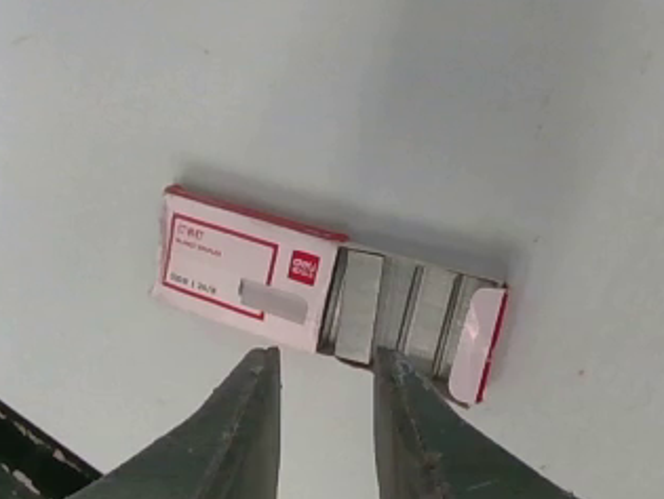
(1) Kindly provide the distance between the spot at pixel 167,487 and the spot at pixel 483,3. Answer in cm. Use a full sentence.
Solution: The distance of the spot at pixel 167,487 from the spot at pixel 483,3 is about 19.8 cm.
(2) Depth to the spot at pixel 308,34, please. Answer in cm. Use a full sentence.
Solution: From the viewpoint of this photo, the spot at pixel 308,34 is 26.8 cm away.
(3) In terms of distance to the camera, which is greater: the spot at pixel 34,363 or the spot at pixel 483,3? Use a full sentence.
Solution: Of the two, the spot at pixel 34,363 and the spot at pixel 483,3, the farther is the spot at pixel 34,363.
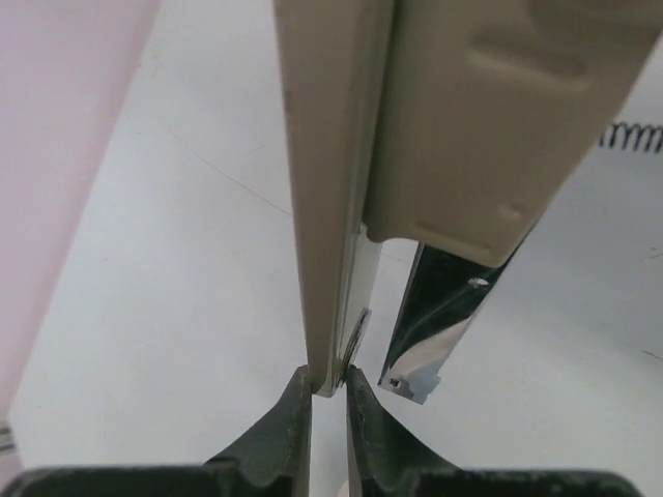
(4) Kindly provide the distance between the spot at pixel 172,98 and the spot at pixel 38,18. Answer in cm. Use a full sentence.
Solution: The distance of the spot at pixel 172,98 from the spot at pixel 38,18 is about 13.4 cm.
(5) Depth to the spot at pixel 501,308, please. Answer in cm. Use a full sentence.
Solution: From the viewpoint of this photo, the spot at pixel 501,308 is 17.6 cm away.
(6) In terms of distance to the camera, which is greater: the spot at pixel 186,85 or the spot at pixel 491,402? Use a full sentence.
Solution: Of the two, the spot at pixel 186,85 and the spot at pixel 491,402, the farther is the spot at pixel 186,85.
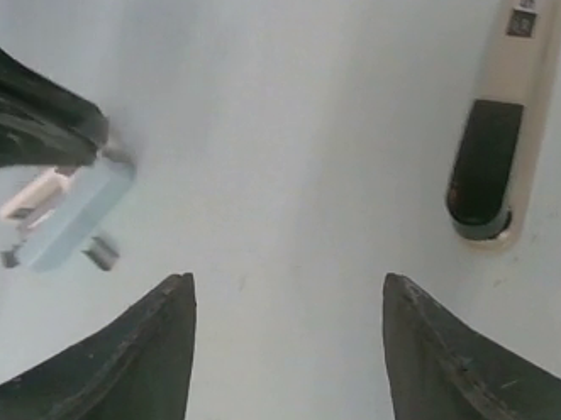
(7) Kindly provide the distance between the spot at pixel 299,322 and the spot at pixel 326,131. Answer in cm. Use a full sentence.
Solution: The distance of the spot at pixel 299,322 from the spot at pixel 326,131 is about 11.8 cm.
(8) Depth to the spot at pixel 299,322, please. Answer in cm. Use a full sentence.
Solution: From the viewpoint of this photo, the spot at pixel 299,322 is 39.9 cm away.
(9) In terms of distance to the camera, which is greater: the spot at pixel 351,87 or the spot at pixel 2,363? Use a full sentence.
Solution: Of the two, the spot at pixel 351,87 and the spot at pixel 2,363, the farther is the spot at pixel 2,363.
